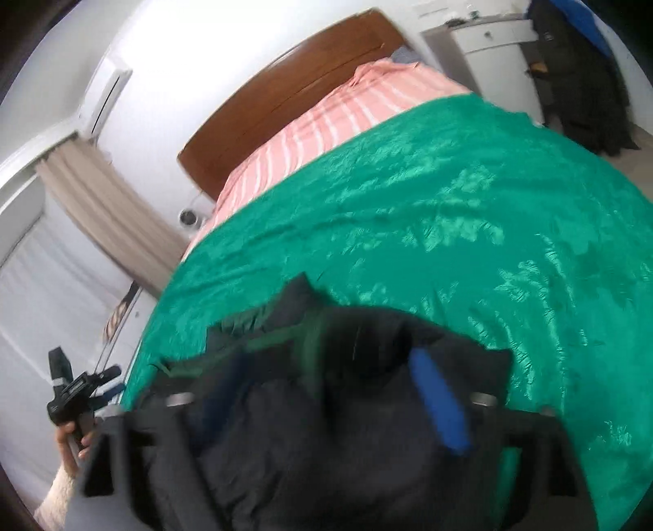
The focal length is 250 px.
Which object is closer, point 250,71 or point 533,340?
point 533,340

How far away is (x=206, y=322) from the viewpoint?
52.7 centimetres

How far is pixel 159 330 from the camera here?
719 millimetres

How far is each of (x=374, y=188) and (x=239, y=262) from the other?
389mm

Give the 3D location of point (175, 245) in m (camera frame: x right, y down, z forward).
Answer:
(-1.681, -0.379, 2.370)

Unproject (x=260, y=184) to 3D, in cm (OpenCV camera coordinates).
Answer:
(-35.1, -48.9, 119.2)

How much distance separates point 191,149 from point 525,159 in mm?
2170

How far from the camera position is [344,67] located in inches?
44.30

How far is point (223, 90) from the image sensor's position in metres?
1.323

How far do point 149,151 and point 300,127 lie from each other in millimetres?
1592

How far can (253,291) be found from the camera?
49.4cm

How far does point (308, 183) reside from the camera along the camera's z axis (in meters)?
0.718

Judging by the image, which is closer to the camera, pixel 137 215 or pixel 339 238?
pixel 339 238

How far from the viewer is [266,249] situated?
575 mm

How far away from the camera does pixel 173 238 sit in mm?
2365

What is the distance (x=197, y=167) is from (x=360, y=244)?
78.43 inches

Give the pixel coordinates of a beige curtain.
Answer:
[101, 213]

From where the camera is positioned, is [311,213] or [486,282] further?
[311,213]

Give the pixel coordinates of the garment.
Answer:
(306, 429)
